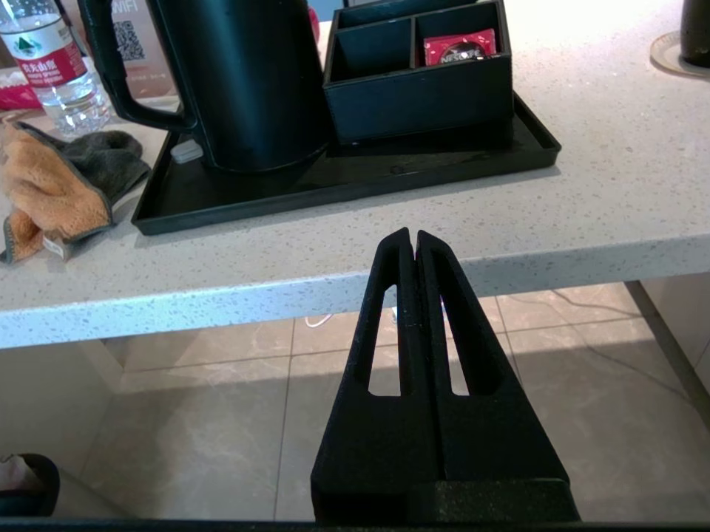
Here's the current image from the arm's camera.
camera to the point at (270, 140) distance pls Around 44.4 centimeters.
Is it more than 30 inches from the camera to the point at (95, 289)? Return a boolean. False
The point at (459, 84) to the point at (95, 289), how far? Around 35.2 centimeters.
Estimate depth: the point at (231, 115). Around 43.0 centimeters.
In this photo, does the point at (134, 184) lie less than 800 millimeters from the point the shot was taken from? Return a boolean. True
